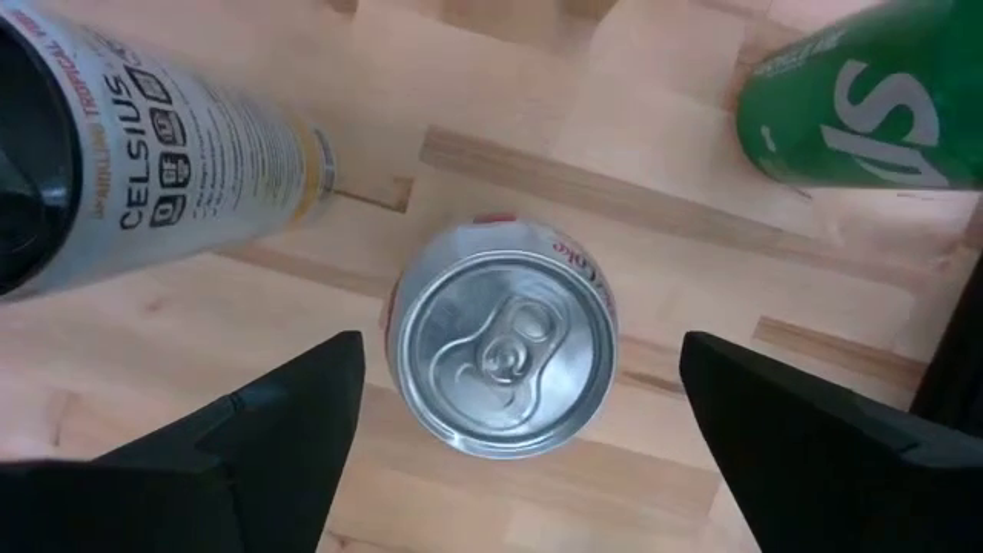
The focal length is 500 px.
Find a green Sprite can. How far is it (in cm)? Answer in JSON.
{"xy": [860, 100], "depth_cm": 15.5}
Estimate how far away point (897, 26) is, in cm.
14.2
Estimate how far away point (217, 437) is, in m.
0.062
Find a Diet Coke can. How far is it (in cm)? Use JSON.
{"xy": [503, 358], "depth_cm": 12.2}
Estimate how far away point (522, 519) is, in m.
0.268
